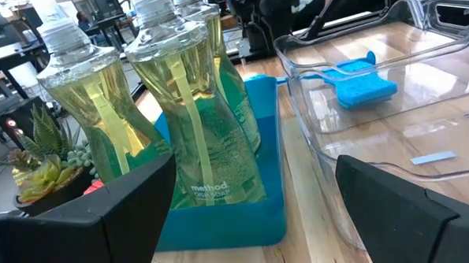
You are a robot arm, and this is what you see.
Q1. Suppose I mirror this picture across its vertical axis. Would the blue sponge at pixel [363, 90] then appear on the left or right?
A1. left

Q2. A list sorted from nearest to farthest from the camera puts the soap bottle at pixel [169, 53] before the blue sponge. Is that order correct or wrong?
A2. correct

Q3. Sweeping your eyes across the image from right to left, which do you reach first, the soap bottle at pixel [169, 53] or the blue sponge?
A3. the blue sponge

Q4. Is the gripper's horizontal pixel coordinate larger or smaller than the soap bottle at pixel [169, 53]'s, when x is measured from the right edge of the camera image?
A4. smaller

